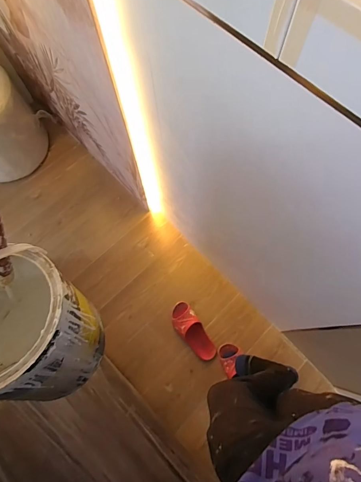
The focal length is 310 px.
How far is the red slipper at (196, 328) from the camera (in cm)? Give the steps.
Opposite edges: (174, 305), (211, 360)
True size across the view ≈ 29.5 cm
Apparent size = √((211 − 174)² + (360 − 305)²) = 66 px
Depth = focal length × true size / apparent size = 310 × 29.5 / 66 = 138.6 cm
